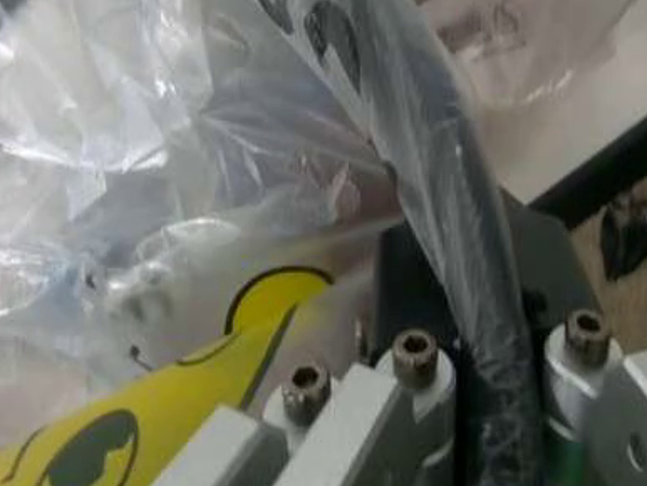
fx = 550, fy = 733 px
<question>When you look at this photo, can you tell me which of the two, the spot at 89,134 or the spot at 351,46, is positioned farther away from the camera that took it?</question>
<answer>the spot at 89,134</answer>
<question>How far is the spot at 567,99 from where the picture was taken?</question>
<answer>43.6 cm</answer>
<question>Please determine how far apart the spot at 567,99 and the spot at 89,134 are.</question>
<answer>39.0 cm</answer>
<question>For the spot at 580,29 and the spot at 36,61, how much farther from the camera is the first?</question>
<answer>15.1 cm</answer>
